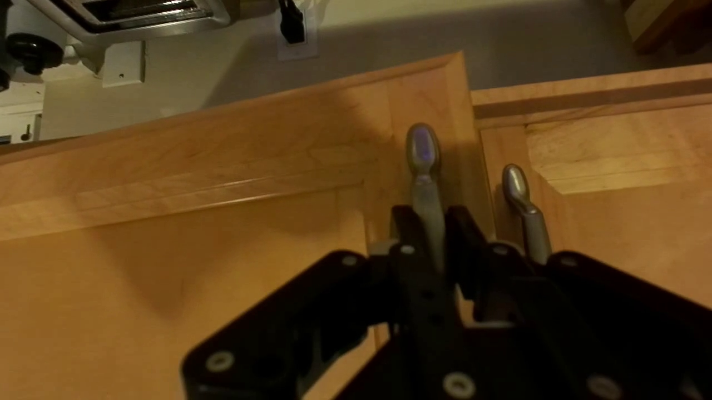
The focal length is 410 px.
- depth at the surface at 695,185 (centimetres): 25
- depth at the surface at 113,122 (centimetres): 67
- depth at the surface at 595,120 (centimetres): 26
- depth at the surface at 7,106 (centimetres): 75
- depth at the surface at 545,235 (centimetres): 23
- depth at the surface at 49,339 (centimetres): 24
